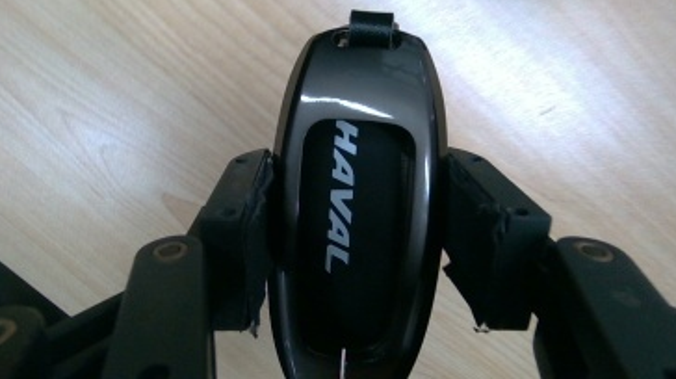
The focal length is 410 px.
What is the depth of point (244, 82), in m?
0.214
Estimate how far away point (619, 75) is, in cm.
19.9
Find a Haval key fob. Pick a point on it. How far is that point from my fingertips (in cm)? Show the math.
Where the fingertips would meet: pixel (350, 179), depth ≈ 11.2 cm
Haval key fob: pixel (355, 240), depth ≈ 8.2 cm
Forward = object depth − fingertip depth = 8.2 − 11.2 = -3.0 cm
Right of the fingertips ≈ -0.1 cm
Down from the fingertips ≈ 1.1 cm
Distance = √(forward² + right² + down²) = √((-3.0)² + (-0.1)² + 1.1²) = 3.2 cm
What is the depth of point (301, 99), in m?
0.081
